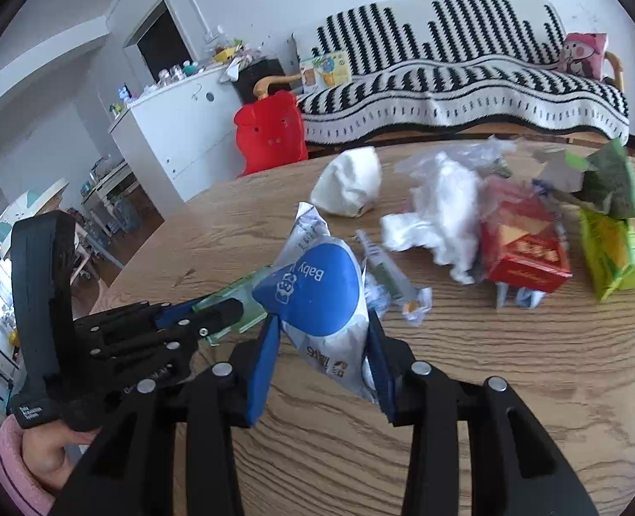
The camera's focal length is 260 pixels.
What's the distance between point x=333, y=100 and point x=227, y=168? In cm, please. 82.1 cm
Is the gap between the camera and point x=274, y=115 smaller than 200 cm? Yes
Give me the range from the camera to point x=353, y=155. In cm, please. 24.6 cm
